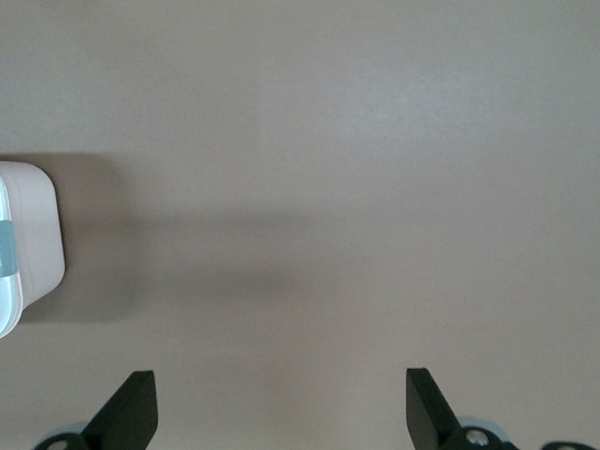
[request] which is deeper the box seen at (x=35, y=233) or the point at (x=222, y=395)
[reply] point at (x=222, y=395)
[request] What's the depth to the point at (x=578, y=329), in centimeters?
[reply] 60.9
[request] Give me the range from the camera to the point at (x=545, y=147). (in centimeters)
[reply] 57.1
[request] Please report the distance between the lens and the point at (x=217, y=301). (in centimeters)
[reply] 64.5
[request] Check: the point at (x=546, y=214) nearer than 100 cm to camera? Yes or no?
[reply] yes
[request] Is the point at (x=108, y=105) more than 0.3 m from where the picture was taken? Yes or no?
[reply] yes
